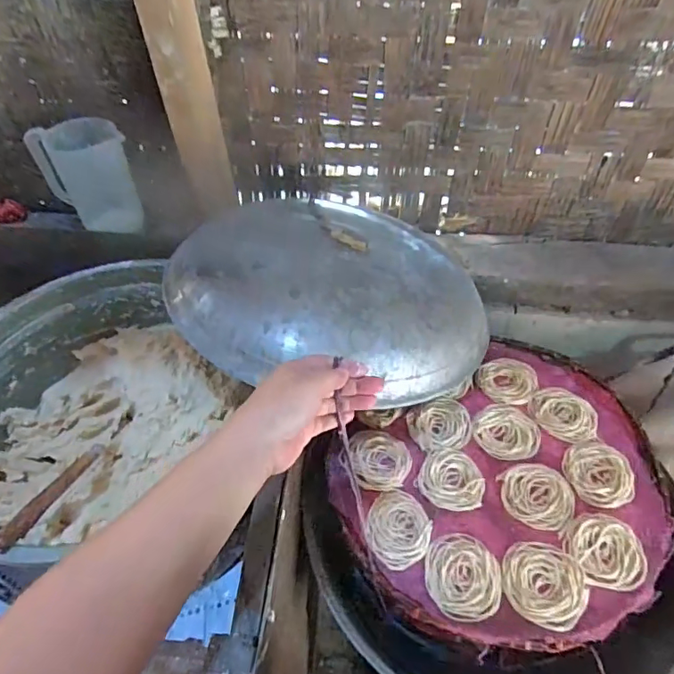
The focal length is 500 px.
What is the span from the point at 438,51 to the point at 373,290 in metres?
0.359

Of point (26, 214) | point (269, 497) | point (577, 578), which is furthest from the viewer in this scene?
point (26, 214)

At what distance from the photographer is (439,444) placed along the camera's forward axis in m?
0.624

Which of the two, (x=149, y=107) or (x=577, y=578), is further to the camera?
(x=149, y=107)

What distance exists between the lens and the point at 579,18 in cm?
64.1

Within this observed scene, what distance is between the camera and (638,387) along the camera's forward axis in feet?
3.243

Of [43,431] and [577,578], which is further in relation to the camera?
[43,431]

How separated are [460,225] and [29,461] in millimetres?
772

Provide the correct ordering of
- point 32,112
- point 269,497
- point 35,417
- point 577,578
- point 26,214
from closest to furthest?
point 269,497 < point 577,578 < point 35,417 < point 32,112 < point 26,214

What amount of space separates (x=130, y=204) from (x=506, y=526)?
764 millimetres

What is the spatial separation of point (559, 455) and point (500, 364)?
0.461 feet

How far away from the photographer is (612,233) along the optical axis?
2.860 ft

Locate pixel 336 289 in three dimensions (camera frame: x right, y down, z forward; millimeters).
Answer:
(-1, -56, 594)

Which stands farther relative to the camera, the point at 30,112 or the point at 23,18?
the point at 30,112

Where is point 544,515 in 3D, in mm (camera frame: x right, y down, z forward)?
(230, 199, 558)

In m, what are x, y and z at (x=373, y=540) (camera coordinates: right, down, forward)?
(0.040, 0.223, 0.549)

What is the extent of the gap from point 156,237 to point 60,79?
0.276 m

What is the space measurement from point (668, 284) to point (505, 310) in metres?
0.255

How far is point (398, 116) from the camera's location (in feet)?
2.522

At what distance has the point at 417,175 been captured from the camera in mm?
842

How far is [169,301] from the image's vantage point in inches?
24.82

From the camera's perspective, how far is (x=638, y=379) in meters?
0.984

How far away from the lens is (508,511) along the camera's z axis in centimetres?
56.9
